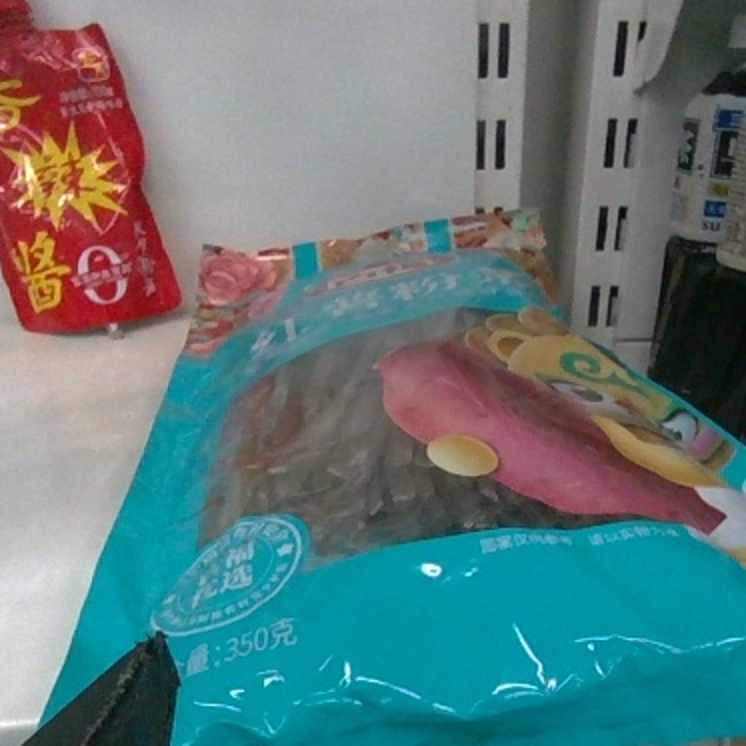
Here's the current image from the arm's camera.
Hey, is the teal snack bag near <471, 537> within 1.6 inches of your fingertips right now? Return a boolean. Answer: false
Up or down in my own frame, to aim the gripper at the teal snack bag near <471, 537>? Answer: down
